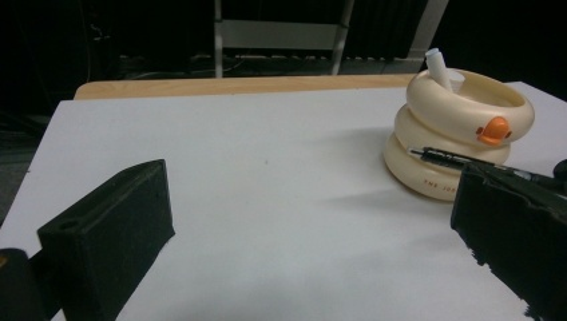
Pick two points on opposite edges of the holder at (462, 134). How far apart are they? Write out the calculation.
Real span ≈ 12.9 cm
Edges: (424, 194), (484, 76)
Apparent span = sqrt((484 - 424)^2 + (194 - 76)^2) = 132 px
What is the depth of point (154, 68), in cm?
175.9
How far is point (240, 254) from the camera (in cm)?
20.7
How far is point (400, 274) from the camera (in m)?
0.209
